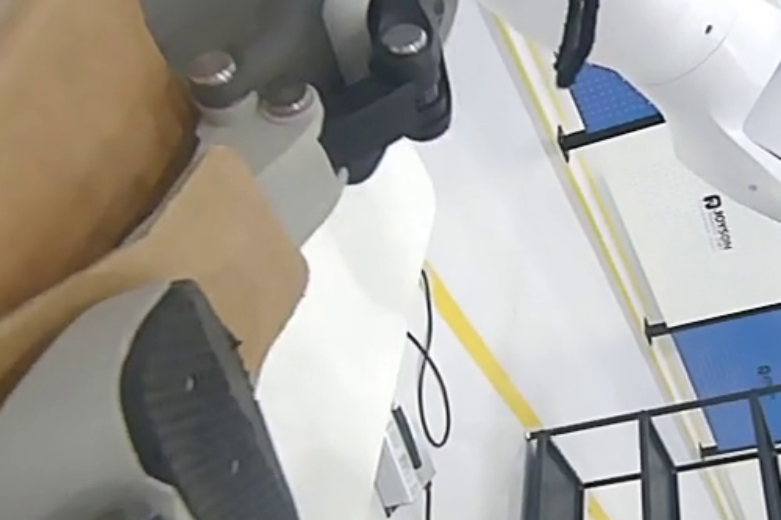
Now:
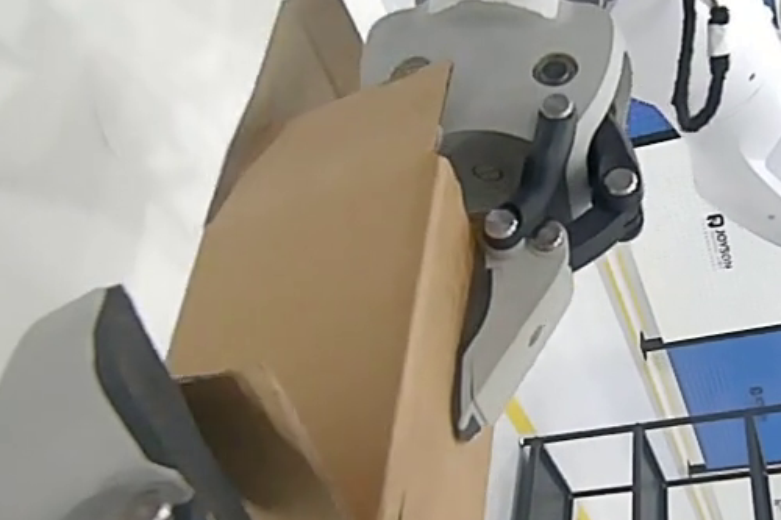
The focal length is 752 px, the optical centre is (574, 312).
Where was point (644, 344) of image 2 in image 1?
[648, 329]
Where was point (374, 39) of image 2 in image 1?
moved
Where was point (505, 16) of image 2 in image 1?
moved
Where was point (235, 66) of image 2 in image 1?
hidden
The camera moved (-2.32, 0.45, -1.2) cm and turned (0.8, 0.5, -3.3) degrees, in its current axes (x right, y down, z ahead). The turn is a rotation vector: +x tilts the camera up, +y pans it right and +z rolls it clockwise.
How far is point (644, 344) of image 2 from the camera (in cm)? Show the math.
Match in image 1: (648, 329)
Lens distortion: small
Corrected for the turn = (648, 329) rotated by (-0.8, -0.5, 3.3) degrees = (640, 344)
Parallax in x = 640 - 644 = -4 px, too small to triangulate
Depth by eye ~ 431.2 cm
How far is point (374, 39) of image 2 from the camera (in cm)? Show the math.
Match in image 1: it moved, so can't triangulate
Depth by eye ~ 20.7 cm
